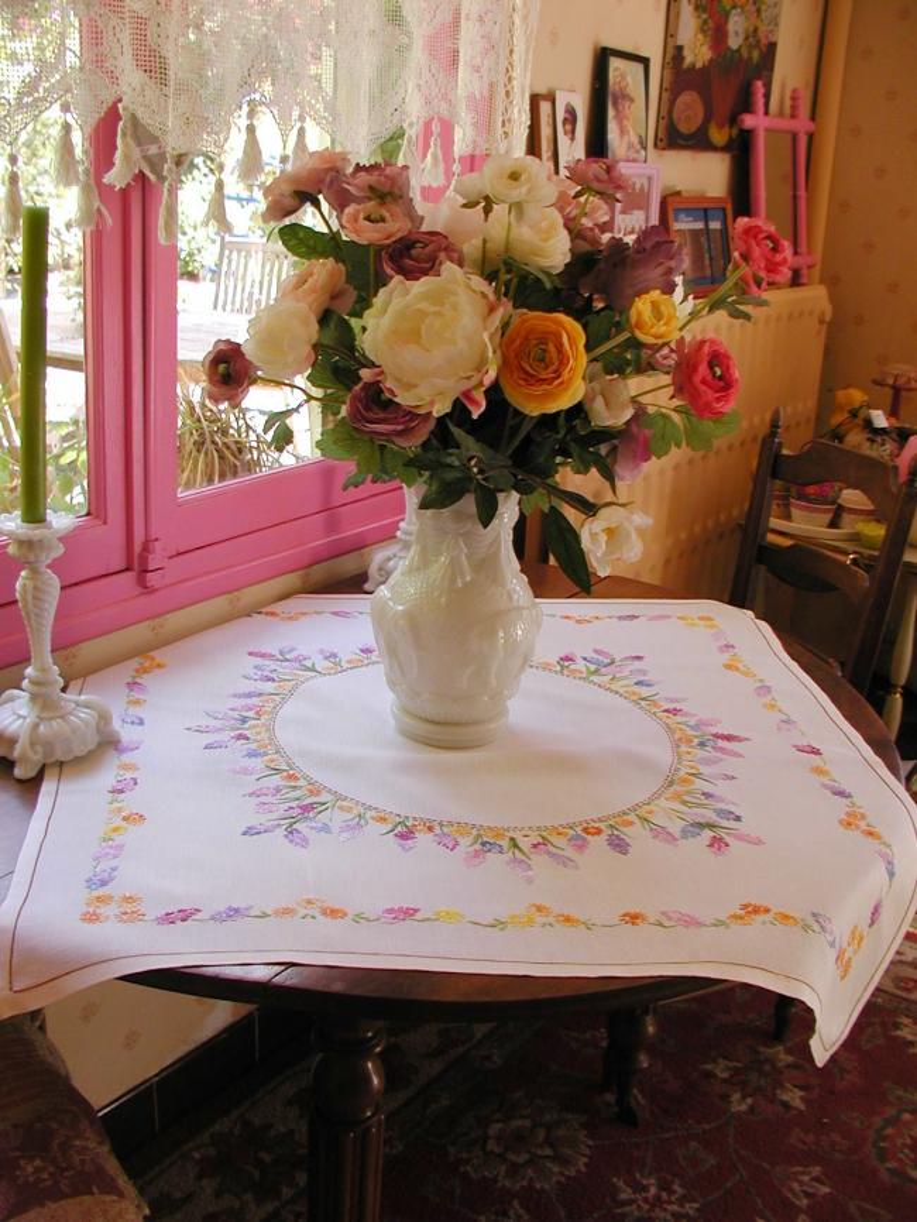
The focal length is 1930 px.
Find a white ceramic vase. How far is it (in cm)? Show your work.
Pixel: (456, 625)
Opposite edges: (445, 744), (470, 495)
Span in pixels = √((470 - 445)² + (744 - 495)²) = 250 px
True span ≈ 23.3 cm
Depth = focal length · true span / span in pixels = 1930 · 23.3 / 250 = 179.9 cm
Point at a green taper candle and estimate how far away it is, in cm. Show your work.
Pixel: (34, 366)
Opposite edges: (31, 521), (34, 208)
Span in pixels = √((34 - 31)² + (521 - 208)²) = 313 px
True span ≈ 27.1 cm
Depth = focal length · true span / span in pixels = 1930 · 27.1 / 313 = 167.1 cm
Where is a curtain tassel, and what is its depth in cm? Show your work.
Pixel: (169, 203)
Opposite edges: (167, 244), (172, 157)
Span in pixels = √((172 - 167)² + (244 - 157)²) = 87 px
True span ≈ 8.4 cm
Depth = focal length · true span / span in pixels = 1930 · 8.4 / 87 = 186.3 cm
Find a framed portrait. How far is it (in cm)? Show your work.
Pixel: (621, 105)
Opposite edges: (621, 51), (621, 160)
Span in pixels = 160 - 51 = 109 px
True span ≈ 15.4 cm
Depth = focal length · true span / span in pixels = 1930 · 15.4 / 109 = 272.7 cm
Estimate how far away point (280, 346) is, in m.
1.667
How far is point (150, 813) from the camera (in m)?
1.705
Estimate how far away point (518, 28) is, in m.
2.229
